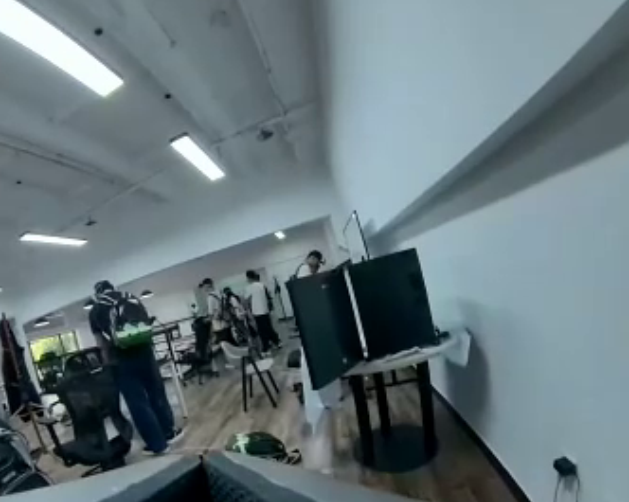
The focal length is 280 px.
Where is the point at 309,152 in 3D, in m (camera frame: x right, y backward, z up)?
(-0.028, -4.571, 1.516)

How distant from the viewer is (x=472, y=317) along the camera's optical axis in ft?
5.244

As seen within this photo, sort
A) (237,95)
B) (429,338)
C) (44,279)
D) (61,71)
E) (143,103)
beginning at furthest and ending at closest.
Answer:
(44,279), (237,95), (143,103), (61,71), (429,338)

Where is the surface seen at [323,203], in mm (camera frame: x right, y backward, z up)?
(146, -4797, 753)

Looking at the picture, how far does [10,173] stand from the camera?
2.280 m

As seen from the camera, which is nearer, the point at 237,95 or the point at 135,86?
the point at 135,86

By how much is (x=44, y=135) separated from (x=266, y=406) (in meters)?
3.858

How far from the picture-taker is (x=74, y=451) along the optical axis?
110.6 cm

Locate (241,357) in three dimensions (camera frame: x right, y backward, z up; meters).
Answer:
(-0.724, -2.809, -1.110)

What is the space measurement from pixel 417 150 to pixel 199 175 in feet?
12.792

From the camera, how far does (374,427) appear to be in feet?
6.652

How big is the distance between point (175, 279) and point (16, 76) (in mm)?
3868

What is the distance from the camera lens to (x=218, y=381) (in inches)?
155.32

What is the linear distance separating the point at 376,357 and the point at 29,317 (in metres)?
6.530

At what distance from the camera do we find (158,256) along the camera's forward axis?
4.555 meters

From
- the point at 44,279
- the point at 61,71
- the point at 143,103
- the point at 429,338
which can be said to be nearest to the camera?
the point at 429,338

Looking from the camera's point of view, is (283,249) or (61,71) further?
(283,249)

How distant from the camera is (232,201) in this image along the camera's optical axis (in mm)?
4759

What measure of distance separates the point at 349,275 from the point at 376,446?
1249 mm

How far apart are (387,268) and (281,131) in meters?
3.033

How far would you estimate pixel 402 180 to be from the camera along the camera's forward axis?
1.791 metres

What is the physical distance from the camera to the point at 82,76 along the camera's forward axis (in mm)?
1368
